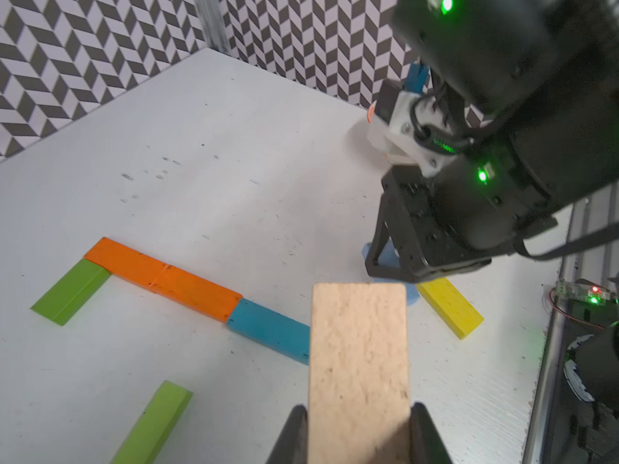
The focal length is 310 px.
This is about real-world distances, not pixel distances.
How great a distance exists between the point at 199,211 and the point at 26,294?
181 mm

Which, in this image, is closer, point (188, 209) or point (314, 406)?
point (314, 406)

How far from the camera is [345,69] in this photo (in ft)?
1.81

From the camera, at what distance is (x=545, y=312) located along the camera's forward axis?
0.29 meters

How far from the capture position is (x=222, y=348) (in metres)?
0.30

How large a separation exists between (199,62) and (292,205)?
387 mm

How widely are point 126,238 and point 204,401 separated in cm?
20.4

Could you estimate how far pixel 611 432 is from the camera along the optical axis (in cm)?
22.1

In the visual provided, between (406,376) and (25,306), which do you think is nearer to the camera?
(406,376)

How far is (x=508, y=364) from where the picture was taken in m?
0.27

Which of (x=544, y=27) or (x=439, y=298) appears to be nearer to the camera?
(x=544, y=27)

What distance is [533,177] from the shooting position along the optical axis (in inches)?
5.26

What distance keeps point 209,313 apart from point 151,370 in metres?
0.07

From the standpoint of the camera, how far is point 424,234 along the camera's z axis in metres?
0.17

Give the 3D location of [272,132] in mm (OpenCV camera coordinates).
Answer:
(-52, -140, 480)

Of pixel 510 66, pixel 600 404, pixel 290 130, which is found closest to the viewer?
pixel 510 66

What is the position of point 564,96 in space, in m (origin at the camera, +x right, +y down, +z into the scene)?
(0.099, -0.050, 0.111)

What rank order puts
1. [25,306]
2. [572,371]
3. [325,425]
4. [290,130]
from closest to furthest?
[325,425]
[572,371]
[25,306]
[290,130]

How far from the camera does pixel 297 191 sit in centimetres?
40.7

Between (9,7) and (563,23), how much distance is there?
60.7 cm

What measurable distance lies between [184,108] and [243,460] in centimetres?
47.2

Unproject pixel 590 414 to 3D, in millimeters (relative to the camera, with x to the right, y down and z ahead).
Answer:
(239, 146, 232)

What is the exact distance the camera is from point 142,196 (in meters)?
0.41
